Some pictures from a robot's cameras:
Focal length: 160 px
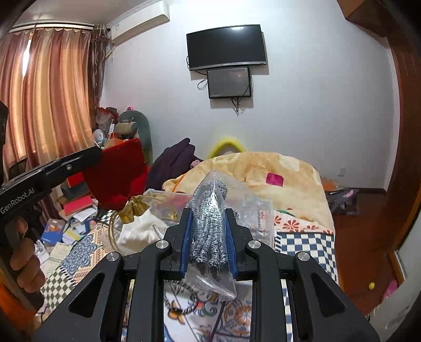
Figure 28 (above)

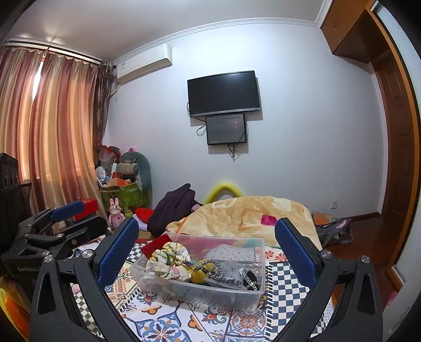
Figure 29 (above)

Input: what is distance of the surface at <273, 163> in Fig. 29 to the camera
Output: 153.9cm
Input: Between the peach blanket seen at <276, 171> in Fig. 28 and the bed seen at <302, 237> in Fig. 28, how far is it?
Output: 52.6cm
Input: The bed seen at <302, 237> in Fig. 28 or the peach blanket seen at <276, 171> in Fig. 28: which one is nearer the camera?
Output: the bed
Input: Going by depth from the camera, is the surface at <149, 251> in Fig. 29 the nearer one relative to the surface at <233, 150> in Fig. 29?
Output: yes
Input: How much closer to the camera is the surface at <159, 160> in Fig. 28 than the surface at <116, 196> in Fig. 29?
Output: 53.6cm
